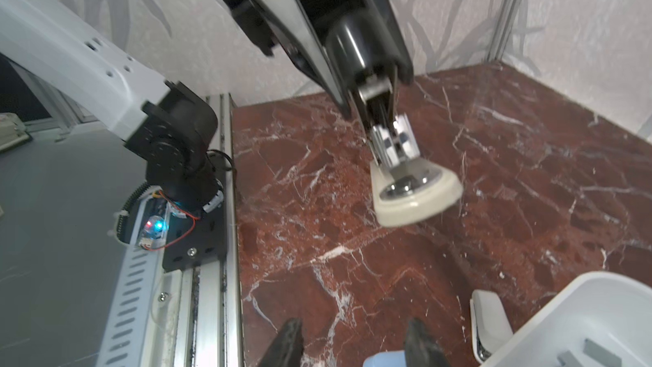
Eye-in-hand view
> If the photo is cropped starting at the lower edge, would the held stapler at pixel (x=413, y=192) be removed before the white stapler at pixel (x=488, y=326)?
No.
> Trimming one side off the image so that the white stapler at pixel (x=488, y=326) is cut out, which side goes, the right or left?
Right.
